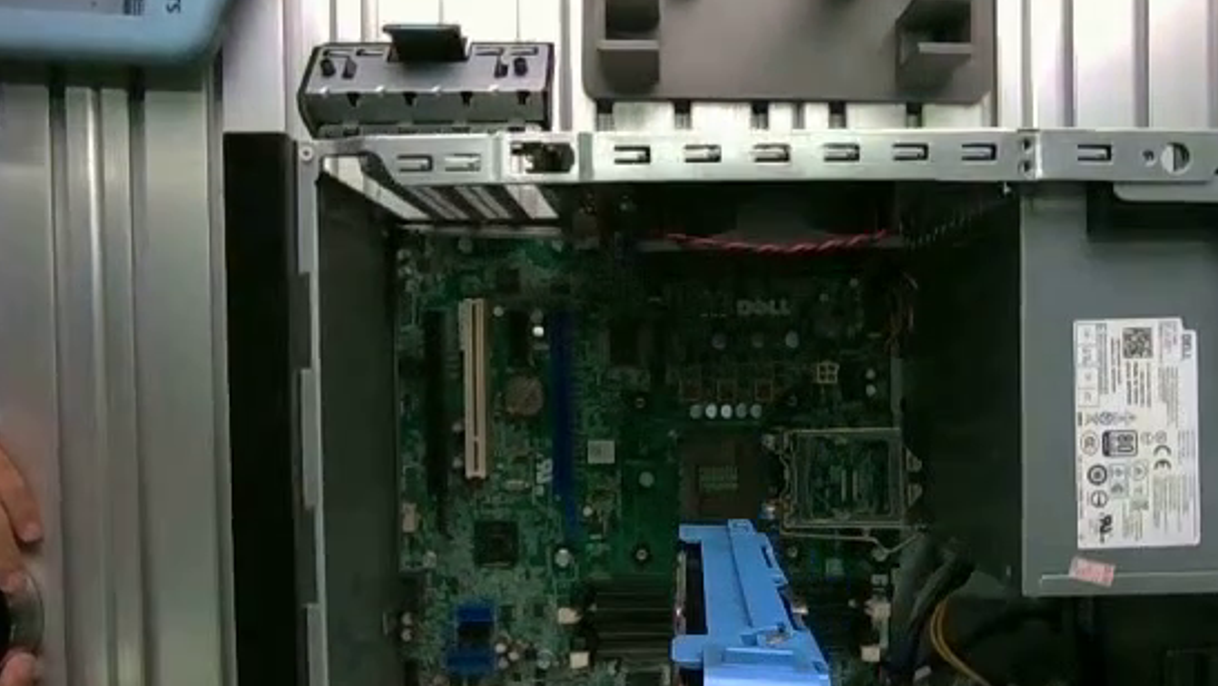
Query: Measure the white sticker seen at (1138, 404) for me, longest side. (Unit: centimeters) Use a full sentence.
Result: Measured along its longest side, the white sticker seen at (1138, 404) is about 8 cm.
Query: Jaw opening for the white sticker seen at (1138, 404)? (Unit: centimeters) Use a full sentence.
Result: A gripper closing on the white sticker seen at (1138, 404) needs an opening of about 4 cm.
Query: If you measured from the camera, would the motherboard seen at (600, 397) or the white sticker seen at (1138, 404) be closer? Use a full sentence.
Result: Between the white sticker seen at (1138, 404) and the motherboard seen at (600, 397), the nearer to the camera turns out to be the white sticker.
